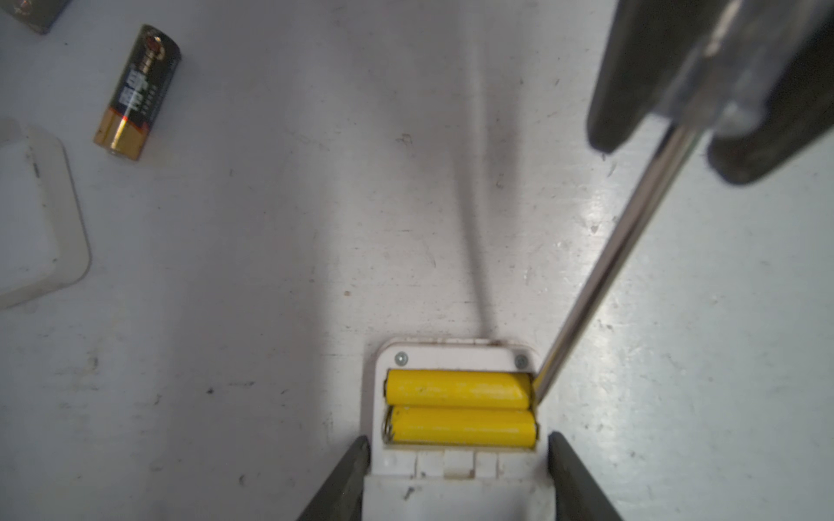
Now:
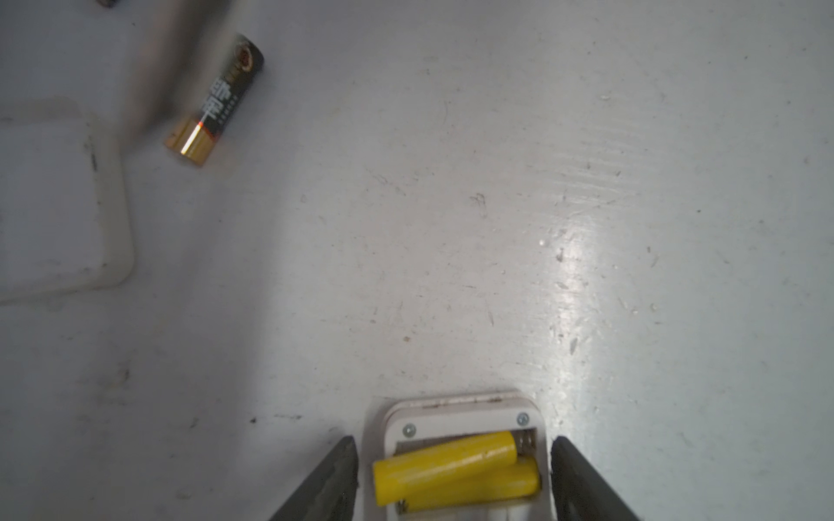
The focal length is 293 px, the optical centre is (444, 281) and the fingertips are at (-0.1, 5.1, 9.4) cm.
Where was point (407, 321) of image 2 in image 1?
[345, 275]
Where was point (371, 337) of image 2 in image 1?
[311, 297]
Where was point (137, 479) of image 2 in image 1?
[114, 456]
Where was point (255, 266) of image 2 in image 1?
[197, 245]
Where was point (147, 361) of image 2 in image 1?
[111, 346]
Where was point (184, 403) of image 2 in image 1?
[146, 382]
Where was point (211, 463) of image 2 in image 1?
[176, 435]
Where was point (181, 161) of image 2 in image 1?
[117, 158]
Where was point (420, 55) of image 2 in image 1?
out of view
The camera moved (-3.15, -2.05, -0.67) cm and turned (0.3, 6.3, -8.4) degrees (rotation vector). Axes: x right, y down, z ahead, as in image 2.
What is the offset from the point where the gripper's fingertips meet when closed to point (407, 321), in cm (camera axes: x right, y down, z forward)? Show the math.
In image 1: (345, 275)
Lens distortion: small
Corrected for the turn = (345, 275) rotated by (-0.3, -6.3, 8.4) degrees = (310, 259)
Parallax in x = 310 - 407 = -97 px
Pixels from centre = 310 - 444 = -134 px
Depth = (focal length · move right - pixels from centre · move ahead) / parallax = (293 · (-3.15) - (-134) · (-0.67)) / (-97) = (-922.95 - 89.78) / (-97) = -1012.73 / (-97) = 10.4 cm
Right of the camera = (x - centre x) · depth / focal length = (407 - 444) · 10.4 / 293 = -1.3 cm
Down from the camera = (y - centre y) · depth / focal length = (321 - 281) · 10.4 / 293 = 1.4 cm
Offset = (right, down, depth) - fingertips = (-1.3, 1.4, 10.4) - (-0.1, 5.1, 9.4) = (-1.2, -3.7, 1.0) cm
Is that point where the fingertips would close? no
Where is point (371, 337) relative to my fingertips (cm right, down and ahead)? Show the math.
In image 1: (311, 297)
Lens distortion: small
Corrected for the turn = (311, 297) rotated by (-0.3, -6.3, 8.4) degrees = (269, 276)
Parallax in x = 269 - 371 = -102 px
Pixels from centre = 269 - 444 = -175 px
Depth = (focal length · move right - pixels from centre · move ahead) / parallax = (293 · (-3.15) - (-175) · (-0.67)) / (-102) = (-922.95 - 117.25) / (-102) = -1040.2 / (-102) = 10.2 cm
Right of the camera = (x - centre x) · depth / focal length = (371 - 444) · 10.2 / 293 = -2.5 cm
Down from the camera = (y - centre y) · depth / focal length = (337 - 281) · 10.2 / 293 = 1.9 cm
Offset = (right, down, depth) - fingertips = (-2.5, 1.9, 10.2) - (-0.1, 5.1, 9.4) = (-2.4, -3.2, 0.8) cm
Is that point where the fingertips would close? no
